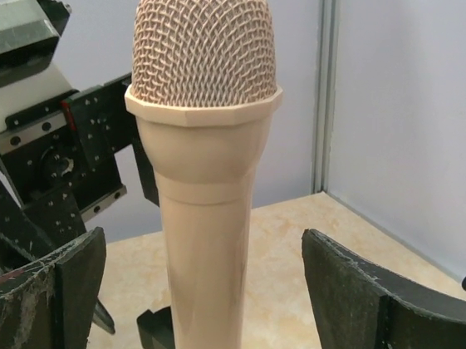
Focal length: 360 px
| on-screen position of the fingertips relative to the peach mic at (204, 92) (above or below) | below |
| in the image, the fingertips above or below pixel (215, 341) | above |
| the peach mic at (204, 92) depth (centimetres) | 9.9 |
